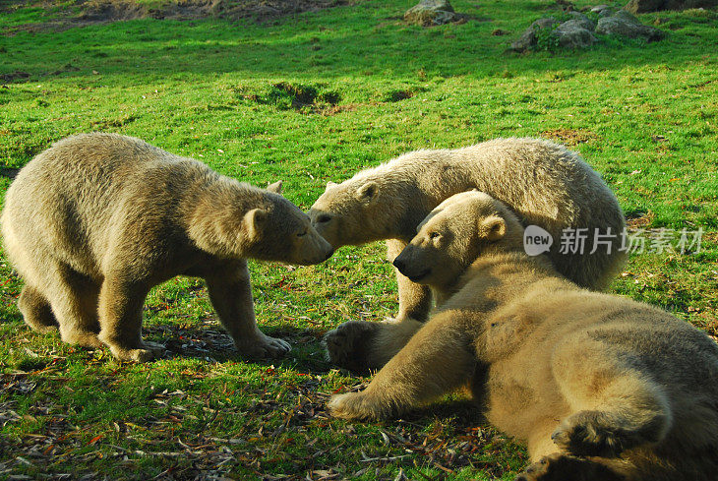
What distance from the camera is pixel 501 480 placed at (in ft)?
15.0

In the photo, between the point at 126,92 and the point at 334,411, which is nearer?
the point at 334,411

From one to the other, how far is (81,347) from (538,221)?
5454 millimetres

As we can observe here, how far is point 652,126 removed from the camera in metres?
15.7

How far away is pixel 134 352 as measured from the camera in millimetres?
6570

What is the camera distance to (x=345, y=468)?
473 cm

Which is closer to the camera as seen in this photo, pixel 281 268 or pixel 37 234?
pixel 37 234

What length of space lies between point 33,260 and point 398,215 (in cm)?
433

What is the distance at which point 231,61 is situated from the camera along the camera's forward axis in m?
25.7

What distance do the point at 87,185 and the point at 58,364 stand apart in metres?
1.95

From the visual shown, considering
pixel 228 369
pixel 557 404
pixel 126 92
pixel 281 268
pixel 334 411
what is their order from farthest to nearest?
pixel 126 92
pixel 281 268
pixel 228 369
pixel 334 411
pixel 557 404

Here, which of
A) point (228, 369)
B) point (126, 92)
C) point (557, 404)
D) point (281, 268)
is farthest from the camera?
point (126, 92)

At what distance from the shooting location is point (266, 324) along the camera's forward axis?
791 cm

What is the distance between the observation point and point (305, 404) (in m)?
5.70

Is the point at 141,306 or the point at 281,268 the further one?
the point at 281,268

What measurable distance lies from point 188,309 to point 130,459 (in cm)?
371

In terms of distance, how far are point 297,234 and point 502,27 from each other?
2398 cm

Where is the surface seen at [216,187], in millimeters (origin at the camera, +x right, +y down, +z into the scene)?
(-1556, -581, 6813)

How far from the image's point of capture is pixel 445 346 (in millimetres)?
5393

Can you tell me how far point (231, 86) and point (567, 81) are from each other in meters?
10.8

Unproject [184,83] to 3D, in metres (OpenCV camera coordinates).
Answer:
(-6.13, -5.52, 21.83)

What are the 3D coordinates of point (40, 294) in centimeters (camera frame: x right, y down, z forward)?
(-377, 64, 735)

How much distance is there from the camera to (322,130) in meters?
16.6
